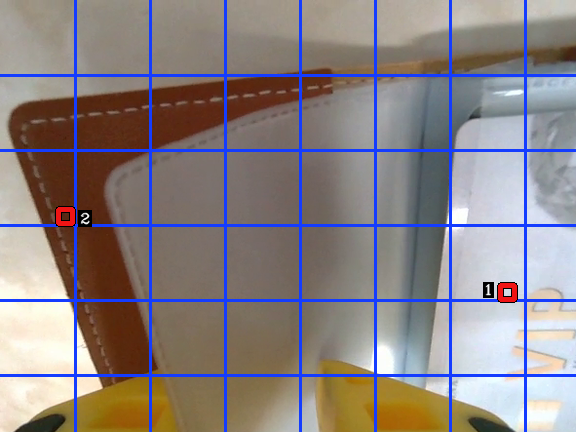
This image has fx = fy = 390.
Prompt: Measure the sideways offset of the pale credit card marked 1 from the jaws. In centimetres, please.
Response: right: 5.2

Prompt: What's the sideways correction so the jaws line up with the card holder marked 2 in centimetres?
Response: left: 3.6

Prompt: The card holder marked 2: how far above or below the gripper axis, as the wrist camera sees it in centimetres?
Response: up: 4.5

